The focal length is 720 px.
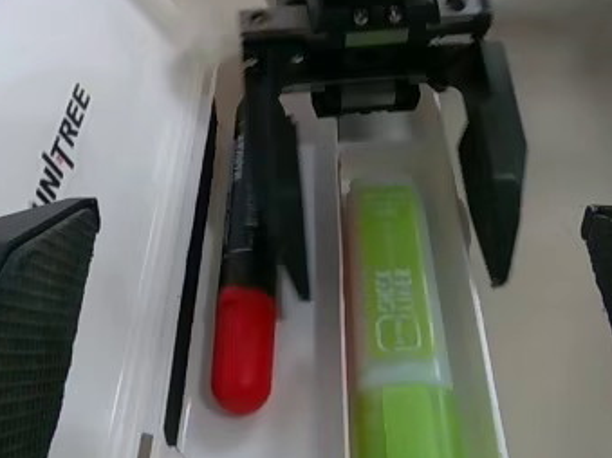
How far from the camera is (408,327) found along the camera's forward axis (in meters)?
0.197

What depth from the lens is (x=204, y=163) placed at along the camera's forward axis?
0.251 m

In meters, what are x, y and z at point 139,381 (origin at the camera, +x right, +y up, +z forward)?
(-0.045, -0.041, 0.193)

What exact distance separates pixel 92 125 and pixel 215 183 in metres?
0.051

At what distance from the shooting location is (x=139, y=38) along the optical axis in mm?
252

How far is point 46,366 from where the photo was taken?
8.0 centimetres

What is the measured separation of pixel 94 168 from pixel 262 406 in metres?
0.083

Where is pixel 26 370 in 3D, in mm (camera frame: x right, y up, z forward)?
(-29, -15, 75)

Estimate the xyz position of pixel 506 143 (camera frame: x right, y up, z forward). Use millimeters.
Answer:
(55, 24, 197)

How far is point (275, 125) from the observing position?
0.203 m

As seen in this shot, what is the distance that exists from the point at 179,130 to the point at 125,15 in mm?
45

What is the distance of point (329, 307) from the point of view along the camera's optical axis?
21.4cm

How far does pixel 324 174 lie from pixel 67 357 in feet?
0.540

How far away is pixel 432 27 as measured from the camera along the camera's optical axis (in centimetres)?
19.8

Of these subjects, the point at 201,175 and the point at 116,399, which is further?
the point at 201,175

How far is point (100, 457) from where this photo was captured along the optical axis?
0.573 feet

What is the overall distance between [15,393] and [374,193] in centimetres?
16.6

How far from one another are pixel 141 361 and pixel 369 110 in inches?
4.18

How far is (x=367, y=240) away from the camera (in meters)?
0.216

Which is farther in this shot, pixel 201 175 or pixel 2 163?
pixel 201 175
